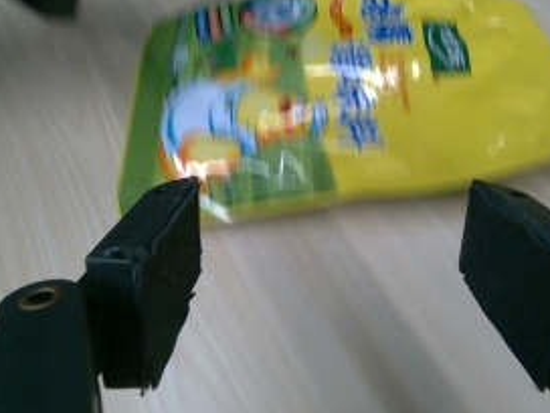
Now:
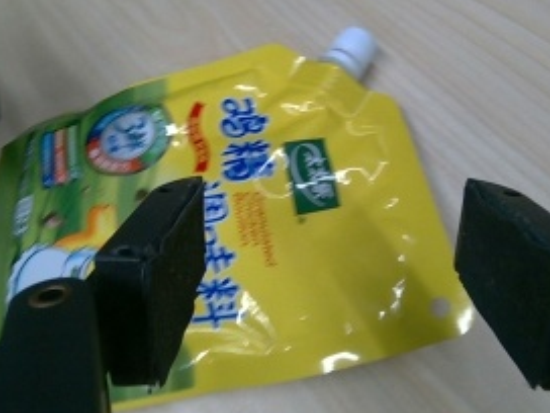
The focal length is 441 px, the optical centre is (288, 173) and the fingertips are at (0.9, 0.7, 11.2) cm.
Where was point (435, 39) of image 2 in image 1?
out of view
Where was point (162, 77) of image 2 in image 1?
out of view
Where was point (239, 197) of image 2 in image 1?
[382, 58]
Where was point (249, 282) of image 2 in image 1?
[389, 122]
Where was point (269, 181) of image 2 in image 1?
[409, 48]
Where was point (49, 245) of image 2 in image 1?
[205, 75]
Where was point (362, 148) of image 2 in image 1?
[493, 33]
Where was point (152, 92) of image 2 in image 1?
out of view
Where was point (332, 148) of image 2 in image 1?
[464, 31]
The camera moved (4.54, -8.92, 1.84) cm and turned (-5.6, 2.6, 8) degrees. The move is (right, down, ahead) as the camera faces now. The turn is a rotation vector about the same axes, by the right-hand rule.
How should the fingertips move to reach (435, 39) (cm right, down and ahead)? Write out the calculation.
Same point in image 1: out of view, so can't triangulate
Estimated depth ~ 21.6 cm
Right of the camera = (x - centre x) * depth / focal length = (435 - 288) * 21.6 / 441 = 7.2 cm
Down from the camera = (y - centre y) * depth / focal length = (39 - 173) * 21.6 / 441 = -6.6 cm
From the fingertips = (right, down, depth) - fingertips = (7.2, -6.6, 21.6) - (0.9, 0.7, 11.2) = (6.3, -7.3, 10.4) cm
Would the fingertips close on that exact spot? no
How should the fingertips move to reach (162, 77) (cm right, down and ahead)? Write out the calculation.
Same point in image 1: out of view, so can't triangulate
Estimated depth ~ 22.9 cm
Right of the camera = (x - centre x) * depth / focal length = (162 - 288) * 22.9 / 441 = -6.5 cm
Down from the camera = (y - centre y) * depth / focal length = (77 - 173) * 22.9 / 441 = -5.0 cm
From the fingertips = (right, down, depth) - fingertips = (-6.5, -5.0, 22.9) - (0.9, 0.7, 11.2) = (-7.4, -5.7, 11.7) cm
Would the fingertips close on that exact spot? no
